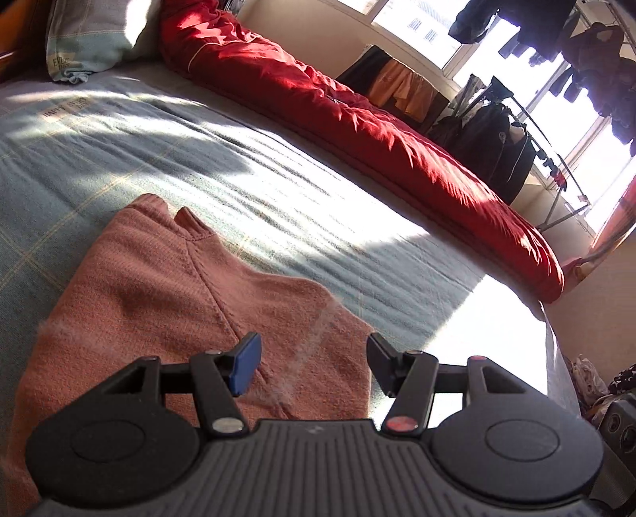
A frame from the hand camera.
What distance separates the spot at pixel (386, 294) from the spot at pixel (142, 475) (mm)?

396 millimeters.

What distance separates the spot at pixel (70, 267) from the spot at pixel (269, 193) (mm)?

296 millimeters.

What distance separates the spot at pixel (514, 63) from the spot at pixel (552, 387) (mm)?

2584 millimeters.

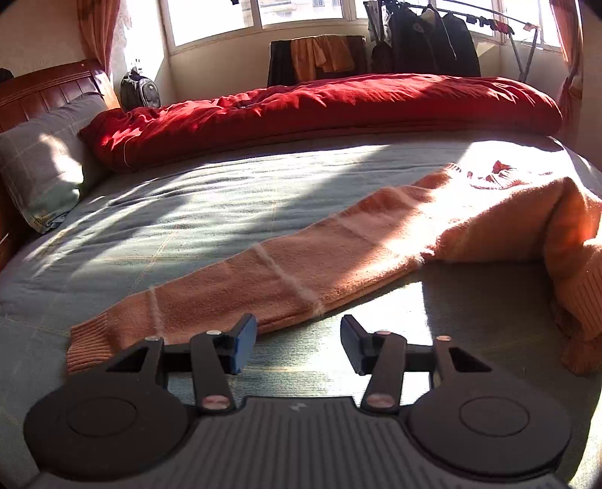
What distance separates the spot at pixel (352, 234) from the spot at pixel (393, 39) (mm)?

1607 millimeters.

What distance separates the spot at pixel (285, 226) from the spot at pixel (201, 422) (mm)?

338 millimeters.

What distance separates the spot at pixel (268, 190) from the spot at pixel (421, 293) (mm)?

325 millimeters.

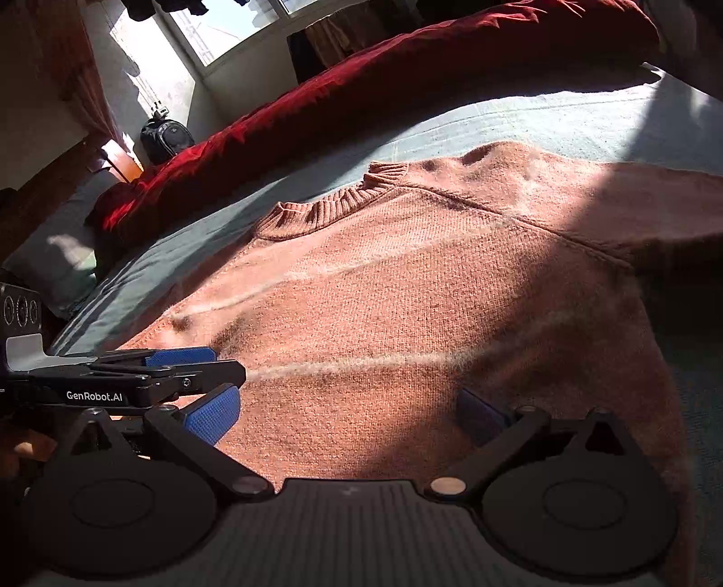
What distance separates the spot at pixel (409, 177) from the spot at pixel (615, 421) (mm)?

297 millimeters.

What distance separates the spot at pixel (512, 113) from the spot at pixel (355, 291) (mm)?

345 millimeters.

What distance separates the spot at pixel (611, 409) from the spot at pixel (498, 473) (mm)?

83 millimeters.

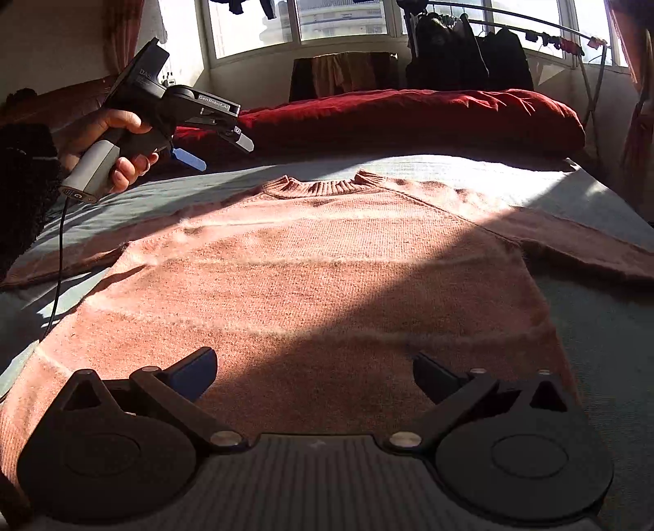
What distance separates the spot at pixel (276, 170) from the spot at pixel (379, 154) (mm)?

231 millimeters.

What distance separates the spot at pixel (120, 358) from the spot at pixel (280, 350) (mm)?

138 millimeters.

What distance separates the spot at pixel (556, 240) from the spot at pixel (104, 243) (mm)?

643 millimeters.

